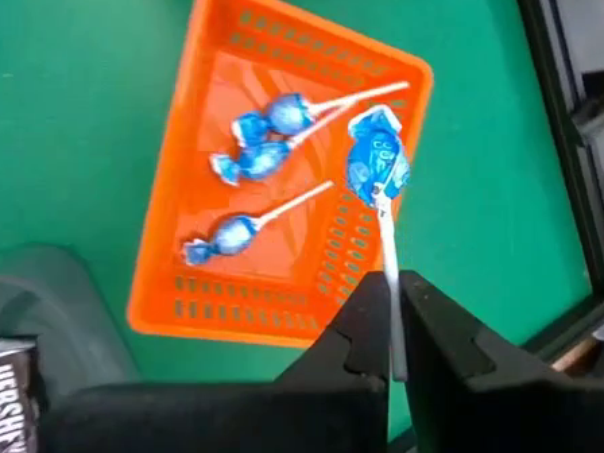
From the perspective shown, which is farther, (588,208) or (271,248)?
(588,208)

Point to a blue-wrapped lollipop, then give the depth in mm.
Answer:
[375,162], 121 mm

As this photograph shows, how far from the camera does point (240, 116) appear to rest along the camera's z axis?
23.7 centimetres

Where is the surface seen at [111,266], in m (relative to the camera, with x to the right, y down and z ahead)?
(-0.100, 0.021, 0.244)

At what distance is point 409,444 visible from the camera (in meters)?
0.316

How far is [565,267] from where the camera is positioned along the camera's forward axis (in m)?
0.339

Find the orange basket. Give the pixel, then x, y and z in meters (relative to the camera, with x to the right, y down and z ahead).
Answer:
[206, 186], at (-0.051, -0.022, 0.247)

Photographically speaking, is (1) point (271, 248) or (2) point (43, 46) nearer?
(2) point (43, 46)

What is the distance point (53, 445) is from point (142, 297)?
162 mm

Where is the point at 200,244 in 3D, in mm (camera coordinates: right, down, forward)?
(-54, 10, 243)

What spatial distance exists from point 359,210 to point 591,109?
19.4 cm

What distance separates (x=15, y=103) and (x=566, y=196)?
0.360 meters

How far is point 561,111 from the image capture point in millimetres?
298

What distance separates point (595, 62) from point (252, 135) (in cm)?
26.2

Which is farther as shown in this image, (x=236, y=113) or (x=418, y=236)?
(x=418, y=236)

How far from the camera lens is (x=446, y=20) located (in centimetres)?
27.2

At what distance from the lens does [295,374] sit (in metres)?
0.061

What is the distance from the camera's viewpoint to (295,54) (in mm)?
225

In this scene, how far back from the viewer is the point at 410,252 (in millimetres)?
294
